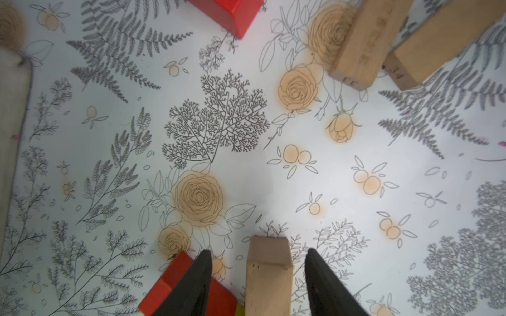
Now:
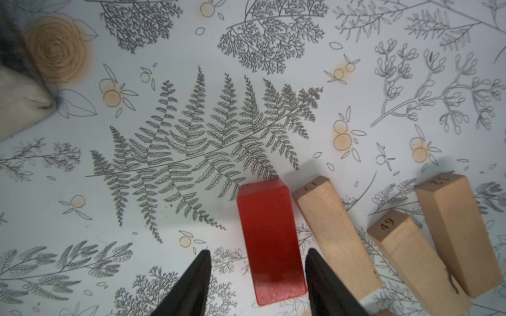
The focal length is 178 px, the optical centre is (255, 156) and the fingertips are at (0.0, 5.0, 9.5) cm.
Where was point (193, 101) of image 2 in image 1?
out of view
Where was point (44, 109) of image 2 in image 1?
[23, 65]
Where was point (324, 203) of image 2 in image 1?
out of view
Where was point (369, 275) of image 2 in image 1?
out of view
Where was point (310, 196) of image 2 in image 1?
out of view
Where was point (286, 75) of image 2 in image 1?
out of view
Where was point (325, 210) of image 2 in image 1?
out of view
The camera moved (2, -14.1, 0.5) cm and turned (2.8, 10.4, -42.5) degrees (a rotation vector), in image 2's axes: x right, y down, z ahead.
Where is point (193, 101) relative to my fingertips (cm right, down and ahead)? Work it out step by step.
Same point in image 1: out of view, so can't triangulate
Depth ≈ 11.8 cm
Right of the camera ≈ -4.1 cm
Down from the camera ≈ -3.4 cm
Offset = (right, down, depth) − fingertips = (-4.1, -3.4, 11.8) − (0.0, 5.0, 9.5) = (-4.1, -8.4, 2.3) cm
Between the fingers? no
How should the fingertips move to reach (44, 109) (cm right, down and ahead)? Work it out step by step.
Same point in image 1: (23, 65)
Lens distortion: small
With the camera's turn undone = (23, 65) rotated by (-2.8, -10.4, 42.5) degrees = (91, -112)
Shift in y = -112 − 109 = -221 px
Pixels from centre = -112 − 156 = -268 px
Depth = (focal length × move down − pixels from centre × move ahead) / shift = (178 × (-14.1) − (-268) × 0.5) / (-221) = (-2509.8 − (-134)) / (-221) = -2375.8 / (-221) = 10.8 cm
Right of the camera ≈ -12.9 cm
Down from the camera ≈ -2.7 cm
Offset = (right, down, depth) − fingertips = (-12.9, -2.7, 10.8) − (0.0, 5.0, 9.5) = (-12.9, -7.7, 1.3) cm
Between the fingers? no
